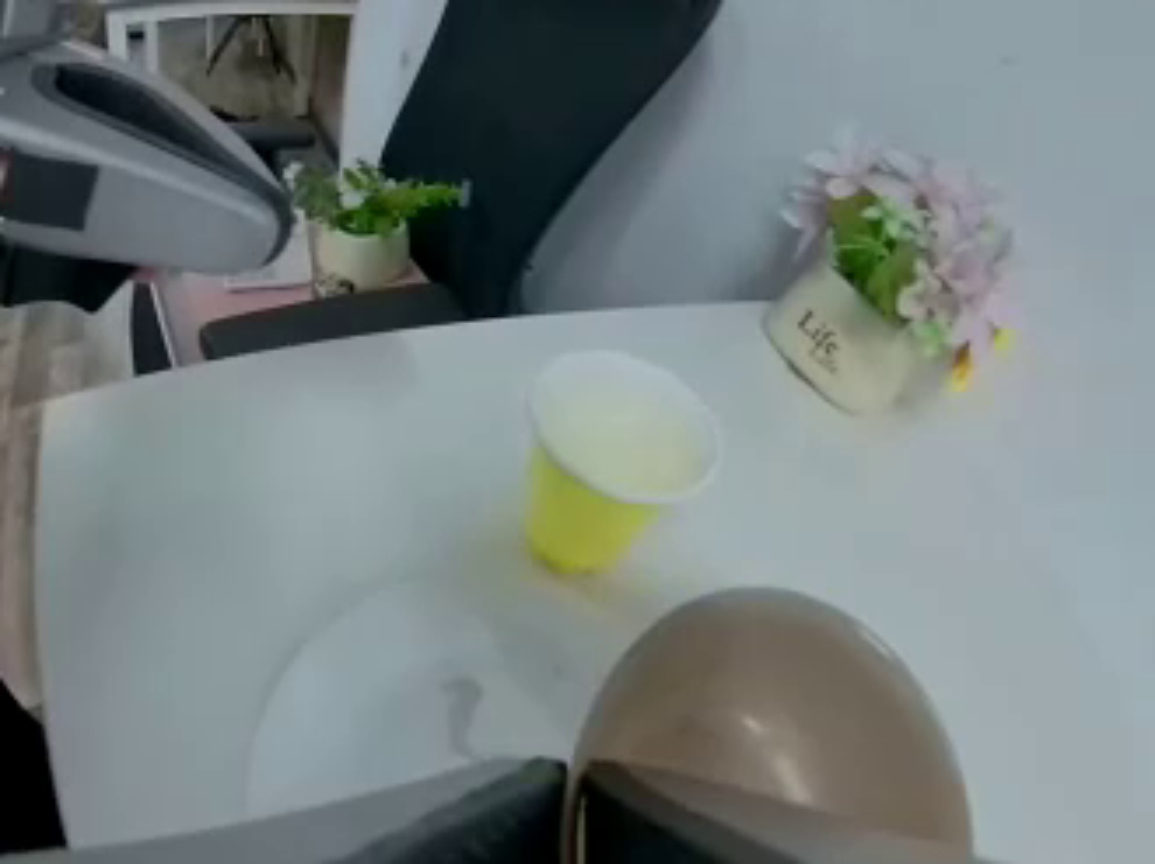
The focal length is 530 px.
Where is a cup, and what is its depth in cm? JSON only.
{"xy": [624, 438], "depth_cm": 20.0}
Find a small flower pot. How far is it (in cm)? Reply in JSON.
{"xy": [859, 358], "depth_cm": 36.2}
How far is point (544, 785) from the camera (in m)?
0.103
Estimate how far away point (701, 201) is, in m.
0.560
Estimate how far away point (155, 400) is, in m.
0.213
